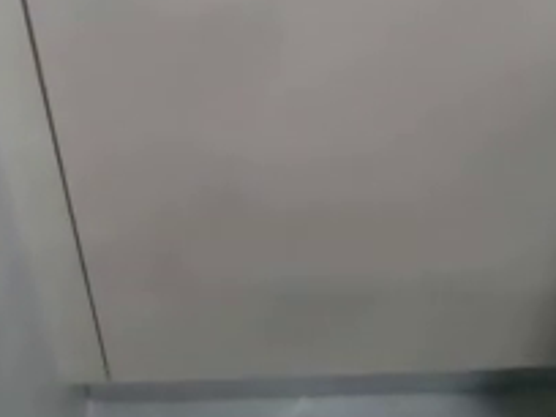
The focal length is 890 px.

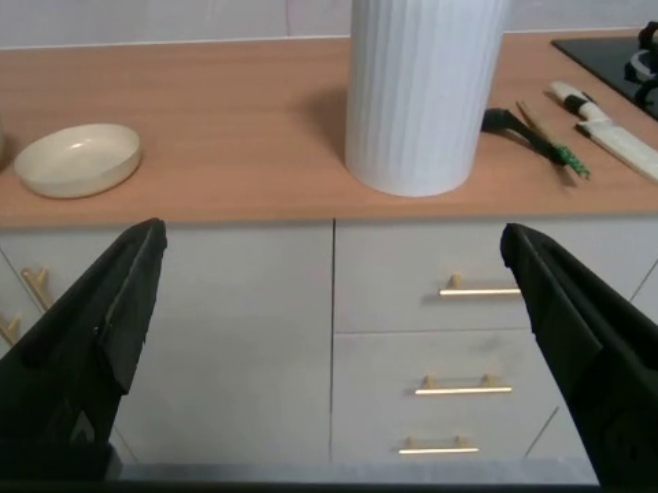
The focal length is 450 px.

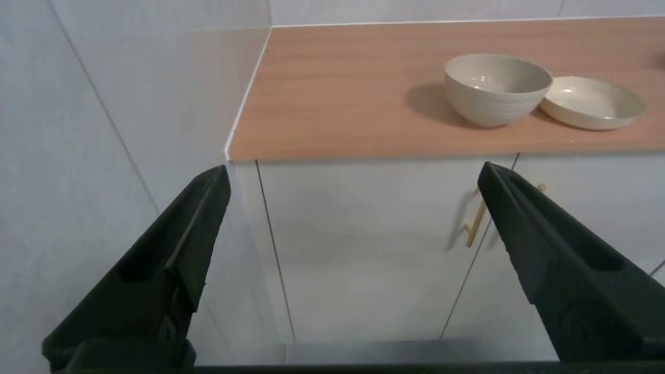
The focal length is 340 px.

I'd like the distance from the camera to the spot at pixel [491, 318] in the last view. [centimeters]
83.9 centimetres
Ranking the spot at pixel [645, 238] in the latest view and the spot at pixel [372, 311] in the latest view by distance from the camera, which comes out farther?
the spot at pixel [372, 311] in the latest view
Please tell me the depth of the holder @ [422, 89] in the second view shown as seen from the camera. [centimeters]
38.6 centimetres
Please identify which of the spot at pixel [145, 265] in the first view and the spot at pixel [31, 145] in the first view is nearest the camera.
the spot at pixel [31, 145] in the first view
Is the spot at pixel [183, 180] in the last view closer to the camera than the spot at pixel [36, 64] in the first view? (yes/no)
yes
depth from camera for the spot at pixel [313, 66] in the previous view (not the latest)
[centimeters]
71.5 centimetres
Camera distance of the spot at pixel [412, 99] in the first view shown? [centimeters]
53.3 centimetres
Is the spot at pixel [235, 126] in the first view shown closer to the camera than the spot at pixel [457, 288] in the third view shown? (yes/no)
yes
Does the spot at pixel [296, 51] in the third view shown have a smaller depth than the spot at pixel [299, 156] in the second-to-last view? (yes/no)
no
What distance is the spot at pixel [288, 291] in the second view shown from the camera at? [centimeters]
55.2 centimetres
